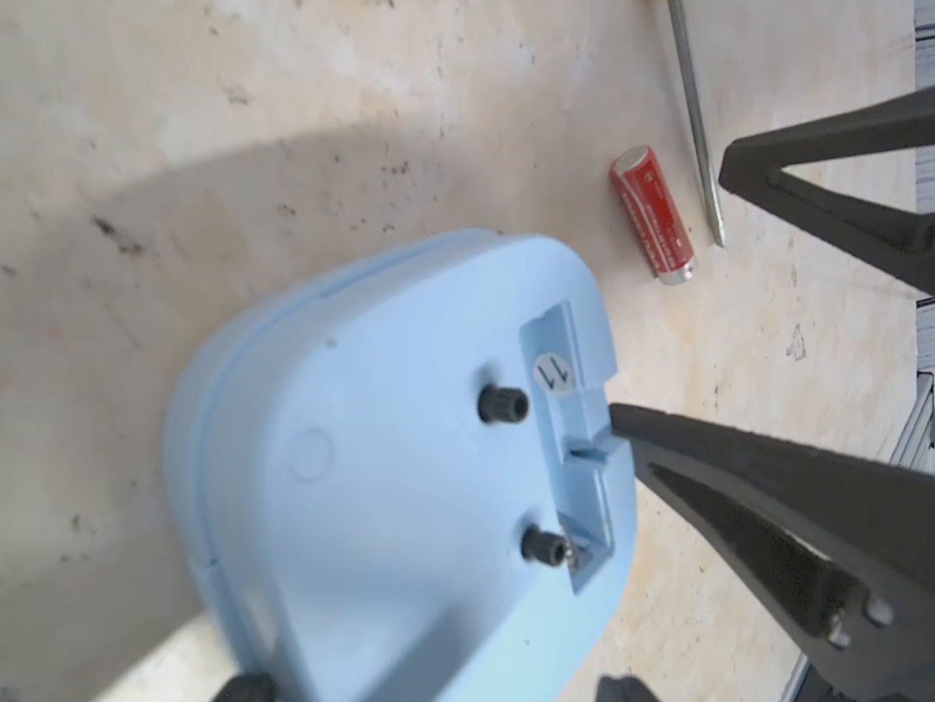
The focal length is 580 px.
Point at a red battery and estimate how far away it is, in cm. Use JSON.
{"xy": [637, 177], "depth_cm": 17.7}
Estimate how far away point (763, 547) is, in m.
0.13
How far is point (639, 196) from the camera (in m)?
0.18
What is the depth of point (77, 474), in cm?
9.3
